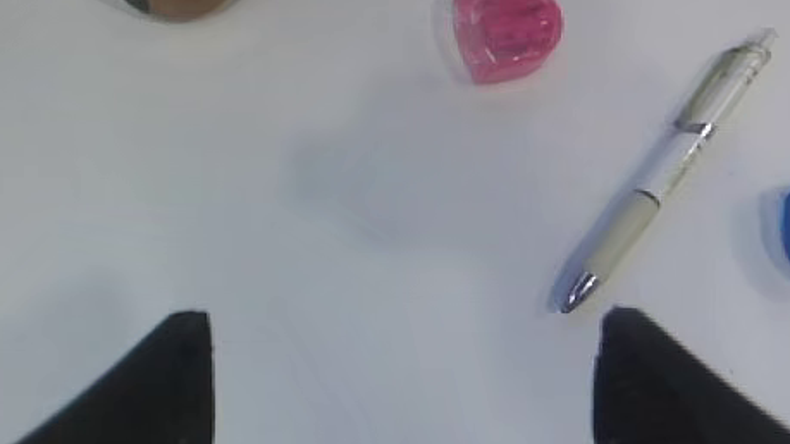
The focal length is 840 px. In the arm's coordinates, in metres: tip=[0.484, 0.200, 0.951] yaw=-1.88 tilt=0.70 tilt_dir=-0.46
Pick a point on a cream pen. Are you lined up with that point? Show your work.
Cream pen: pixel (665, 172)
Going straight down, the gripper lands at: (328, 403)
Gap right in the image ≈ 0.124 m
Gap up in the image ≈ 0.085 m
Image right, in the arm's axes = (cos(yaw), sin(yaw)) = (cos(-1.88), sin(-1.88)) = (-0.304, -0.953)
Image up, in the arm's axes = (-sin(yaw), cos(yaw)) = (0.953, -0.304)
Move = gap right · image right + gap up · image up = 0.124 · (-0.304, -0.953) + 0.085 · (0.953, -0.304) = (0.043, -0.144) m
New position = tip + move = (0.484, 0.200) + (0.043, -0.144) = (0.527, 0.056) m
Length of the move = √(0.043² + (-0.144)²) = 0.150 m
Lined up (within 0.02 m)? 0.150 ≥ 0.02, so no
